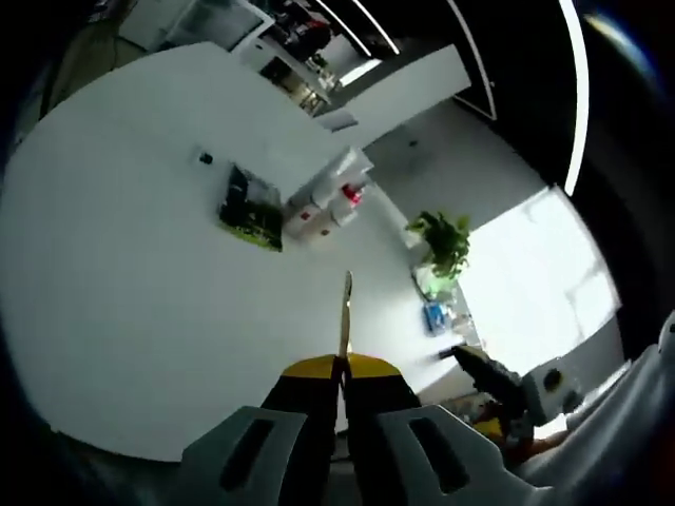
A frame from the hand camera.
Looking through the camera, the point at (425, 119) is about 3.10 m away.
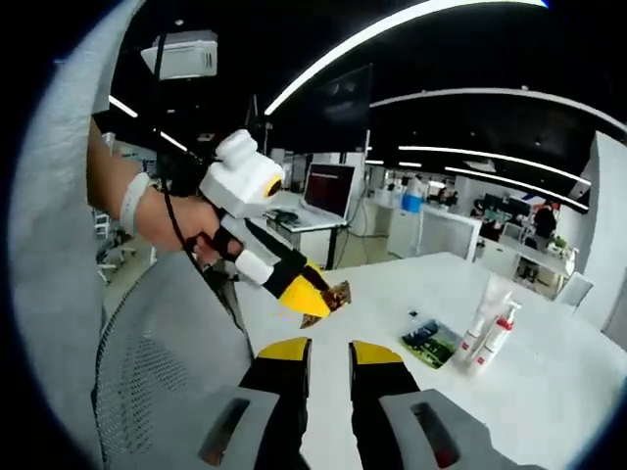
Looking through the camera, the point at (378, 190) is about 3.54 m away.
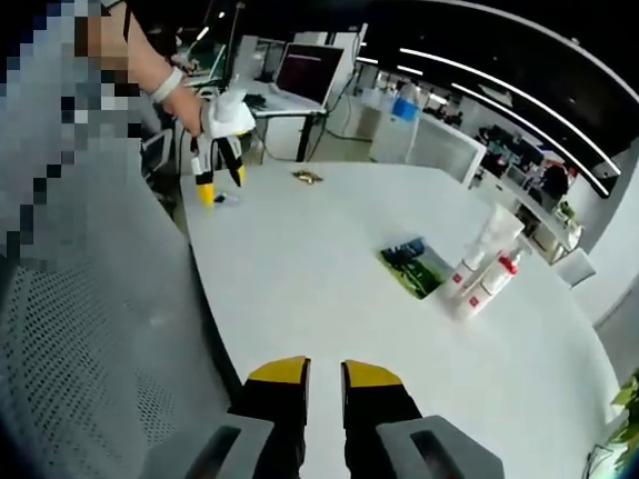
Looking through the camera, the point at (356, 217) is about 0.48 m away.
